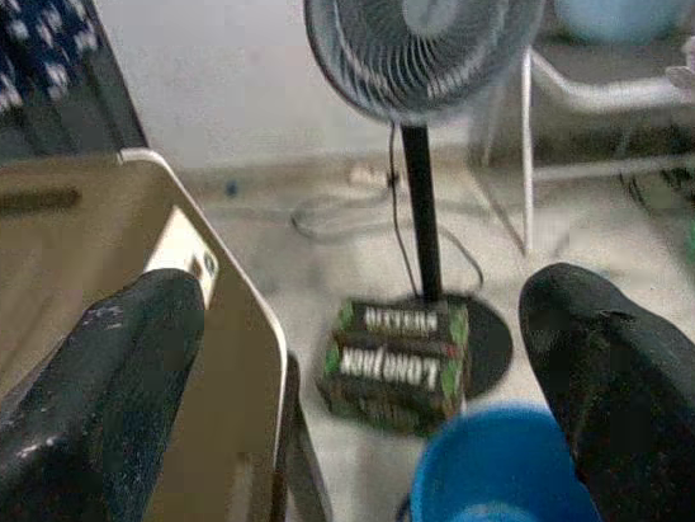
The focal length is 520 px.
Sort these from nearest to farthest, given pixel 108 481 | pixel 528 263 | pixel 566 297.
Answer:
pixel 108 481, pixel 566 297, pixel 528 263

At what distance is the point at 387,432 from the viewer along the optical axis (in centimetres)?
91.0

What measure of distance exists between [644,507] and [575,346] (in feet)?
0.079

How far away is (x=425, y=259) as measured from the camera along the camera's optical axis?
89.0cm

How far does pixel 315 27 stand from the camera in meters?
0.541

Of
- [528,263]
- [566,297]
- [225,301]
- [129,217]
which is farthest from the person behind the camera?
[528,263]

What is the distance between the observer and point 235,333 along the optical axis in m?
0.341

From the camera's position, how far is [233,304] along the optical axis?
0.350 meters

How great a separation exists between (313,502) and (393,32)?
62.1cm

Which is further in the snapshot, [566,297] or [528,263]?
[528,263]

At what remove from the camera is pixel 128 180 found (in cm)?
28.5

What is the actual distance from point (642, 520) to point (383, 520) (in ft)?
2.719

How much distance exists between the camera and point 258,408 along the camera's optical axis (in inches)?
13.60

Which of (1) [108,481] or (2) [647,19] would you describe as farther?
(2) [647,19]

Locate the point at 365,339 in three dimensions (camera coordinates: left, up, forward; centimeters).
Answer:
(-3.0, -13.6, 88.6)

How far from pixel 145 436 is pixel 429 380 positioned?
2.544 ft

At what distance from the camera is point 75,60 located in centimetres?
95.6

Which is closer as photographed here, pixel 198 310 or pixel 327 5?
pixel 198 310

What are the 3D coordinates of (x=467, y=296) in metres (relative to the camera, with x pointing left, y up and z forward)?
(-0.250, -0.075, 1.088)

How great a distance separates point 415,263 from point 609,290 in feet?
3.684

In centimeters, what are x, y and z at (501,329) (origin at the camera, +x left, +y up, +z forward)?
(-29.9, -13.5, 101.4)

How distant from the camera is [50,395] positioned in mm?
59
